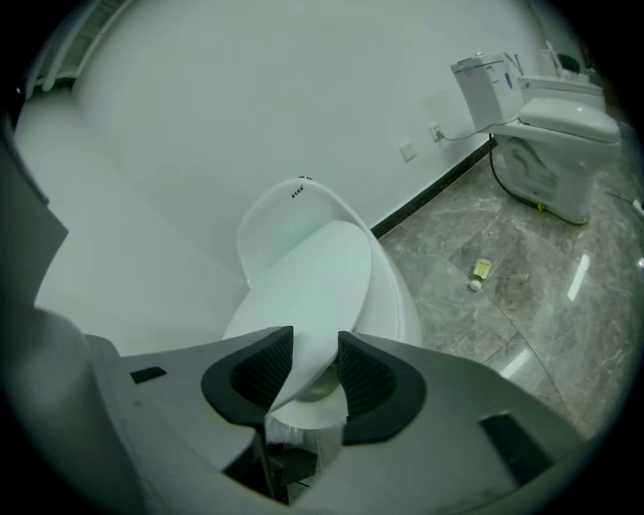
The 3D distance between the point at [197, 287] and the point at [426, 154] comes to 1385 millimetres.
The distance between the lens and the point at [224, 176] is 603 millimetres.
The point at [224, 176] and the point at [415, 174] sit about 973 millimetres from each other.
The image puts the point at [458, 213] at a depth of 599 millimetres.
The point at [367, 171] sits 667 millimetres from the camera.
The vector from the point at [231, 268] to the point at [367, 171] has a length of 955 millimetres.
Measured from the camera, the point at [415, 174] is 687 millimetres away.
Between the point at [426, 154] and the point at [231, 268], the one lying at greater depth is the point at [231, 268].
